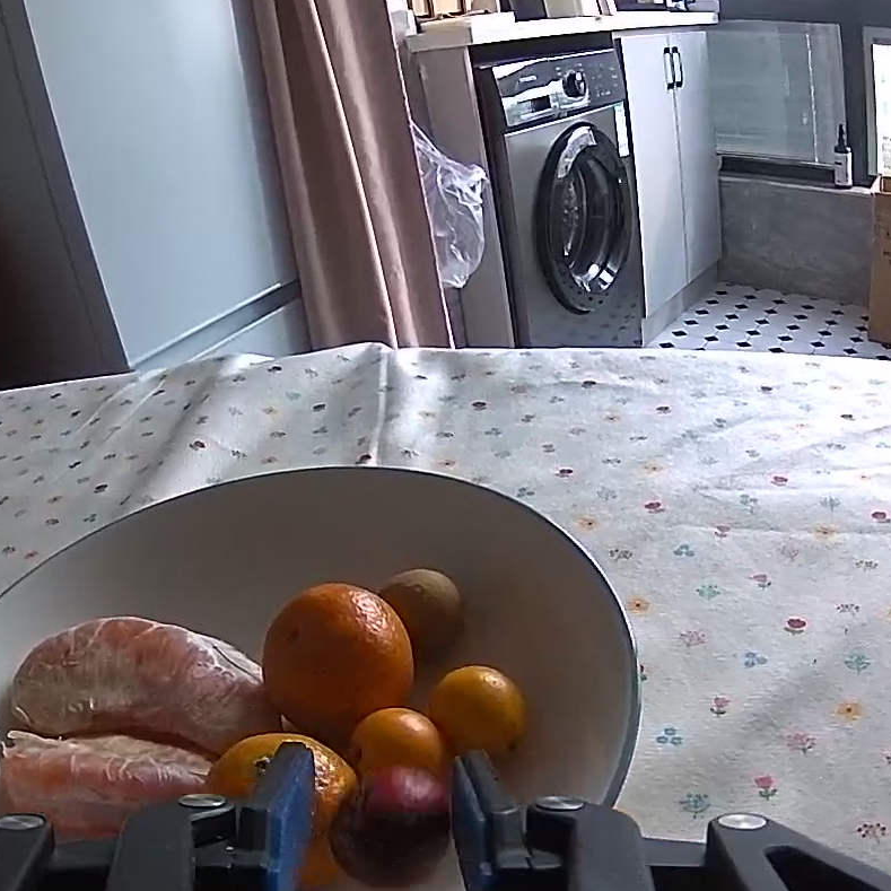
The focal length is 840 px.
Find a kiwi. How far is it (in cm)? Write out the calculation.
Position in the image: (424, 599)
Edges: (406, 571), (450, 646)
Apparent span = sqrt((450 - 406)**2 + (646 - 571)**2) = 87 px
Physical span ~ 2.5 cm
Depth = focal length * physical span / apparent span = 840 * 2.5 / 87 = 24.1 cm
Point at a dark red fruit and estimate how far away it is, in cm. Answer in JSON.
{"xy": [393, 821], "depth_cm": 12.6}
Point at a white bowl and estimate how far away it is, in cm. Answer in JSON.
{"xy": [535, 542], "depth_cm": 24.1}
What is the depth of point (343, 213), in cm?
115.7
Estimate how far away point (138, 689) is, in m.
0.238
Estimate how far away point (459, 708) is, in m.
0.208
